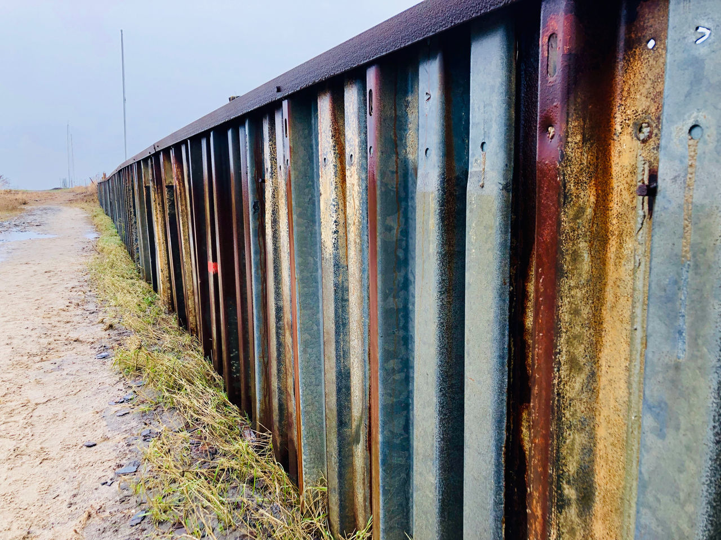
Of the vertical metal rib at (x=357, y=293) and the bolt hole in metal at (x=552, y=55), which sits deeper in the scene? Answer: It's the vertical metal rib.
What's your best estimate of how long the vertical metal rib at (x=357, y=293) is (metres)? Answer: Approximately 1.26 metres.
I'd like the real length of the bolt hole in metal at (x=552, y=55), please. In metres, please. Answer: close to 0.08 metres
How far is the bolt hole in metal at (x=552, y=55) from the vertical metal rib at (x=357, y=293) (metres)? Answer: Estimated: 0.86 metres.
